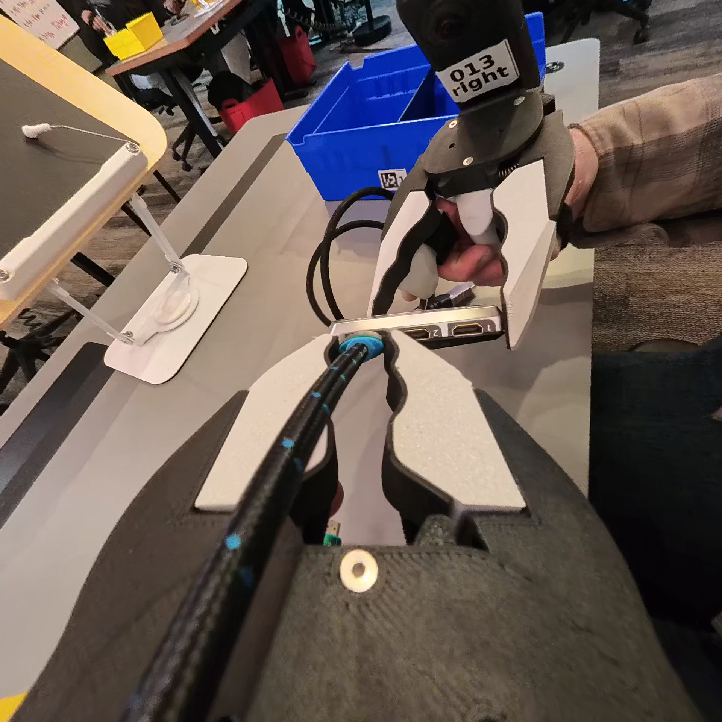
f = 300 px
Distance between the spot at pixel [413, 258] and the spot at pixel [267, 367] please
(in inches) 8.8 inches
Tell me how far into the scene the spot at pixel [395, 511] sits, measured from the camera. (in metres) 0.245 metres
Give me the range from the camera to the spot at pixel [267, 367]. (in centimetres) 36.1 centimetres
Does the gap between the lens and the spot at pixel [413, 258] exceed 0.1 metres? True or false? true
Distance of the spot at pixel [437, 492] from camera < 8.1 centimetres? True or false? true
